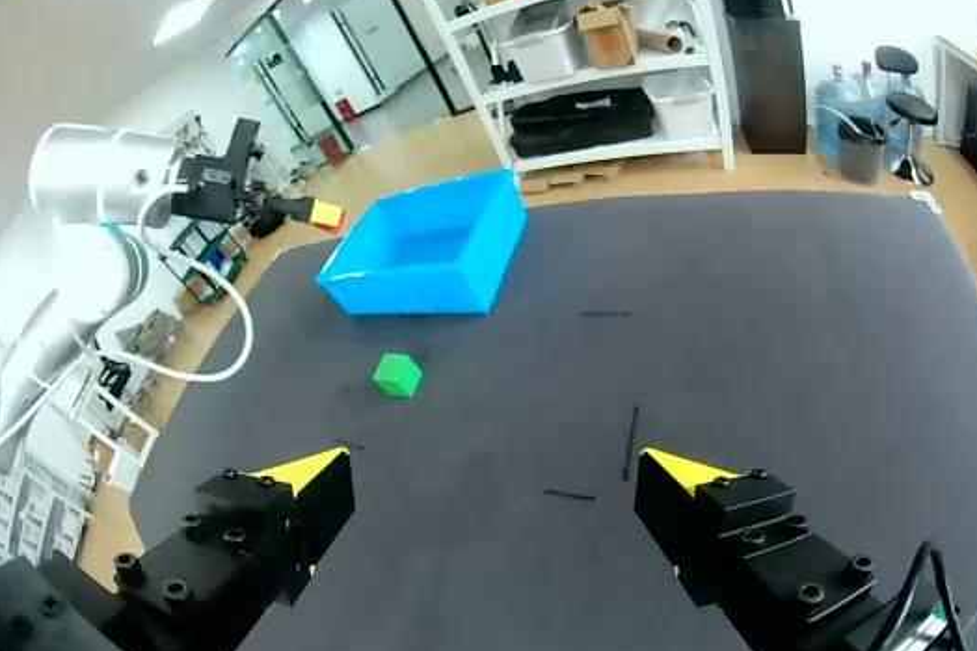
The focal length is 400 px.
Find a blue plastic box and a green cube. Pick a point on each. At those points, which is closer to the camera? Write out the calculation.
Blue plastic box: at (430, 248), depth ≈ 52.5 cm
Green cube: at (399, 374), depth ≈ 35.5 cm
Compare the depths: 35.5 < 52.5
Answer: green cube
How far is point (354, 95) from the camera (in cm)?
348.1
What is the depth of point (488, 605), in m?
0.216
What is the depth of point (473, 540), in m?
0.253
